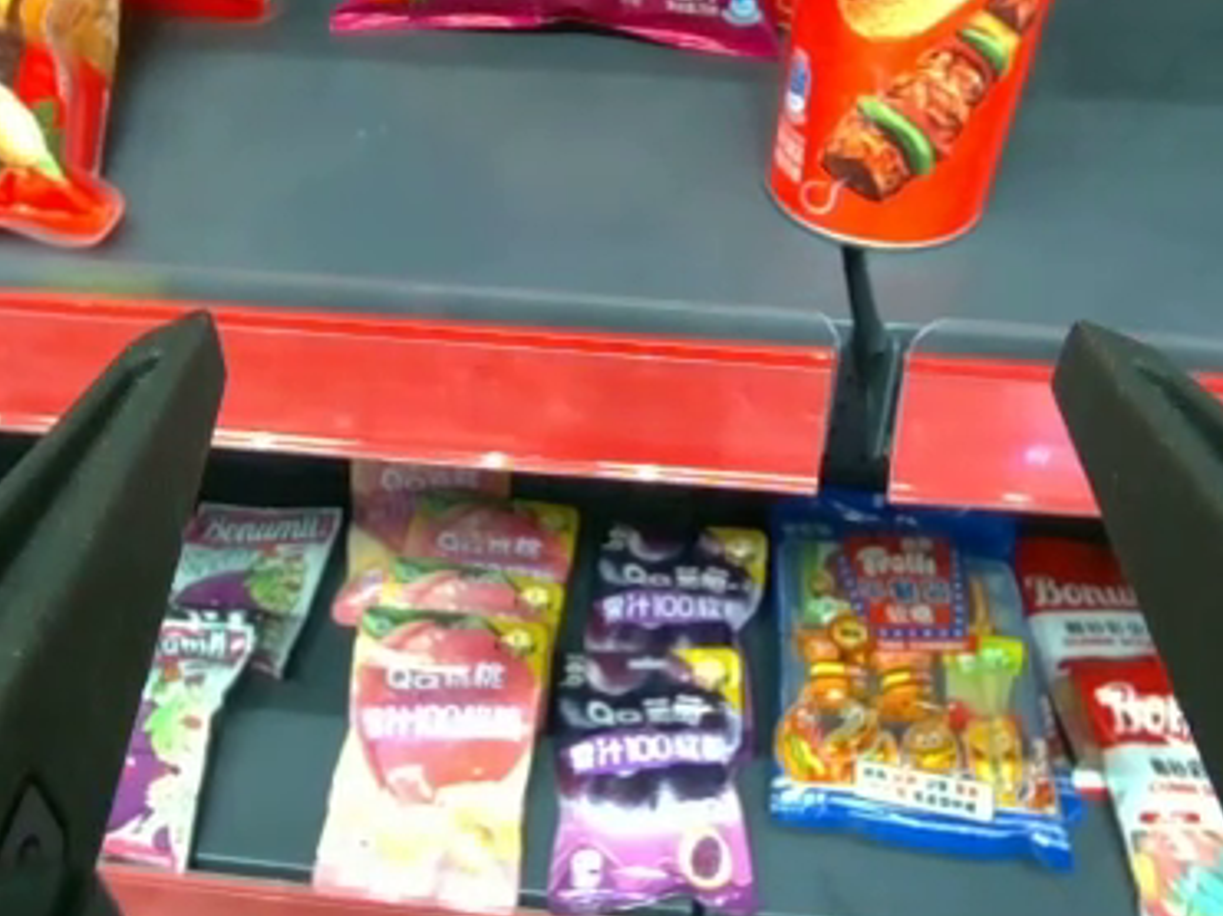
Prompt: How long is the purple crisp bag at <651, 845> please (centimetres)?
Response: 14.2cm

